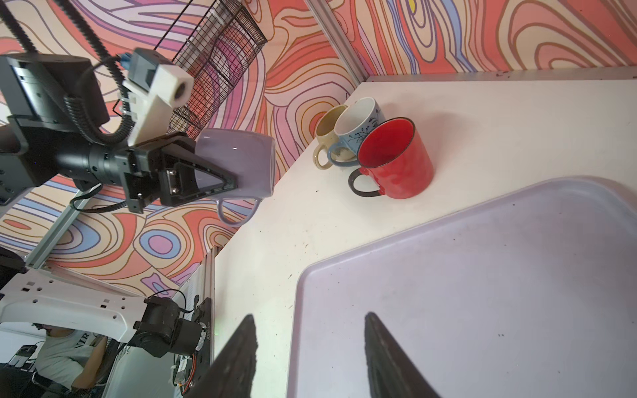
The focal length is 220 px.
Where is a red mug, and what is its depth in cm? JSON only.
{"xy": [394, 159], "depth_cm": 29.1}
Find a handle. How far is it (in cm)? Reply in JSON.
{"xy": [361, 170], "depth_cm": 33.8}
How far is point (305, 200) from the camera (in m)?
0.55
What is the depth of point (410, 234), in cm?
30.7
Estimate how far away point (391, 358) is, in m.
0.07
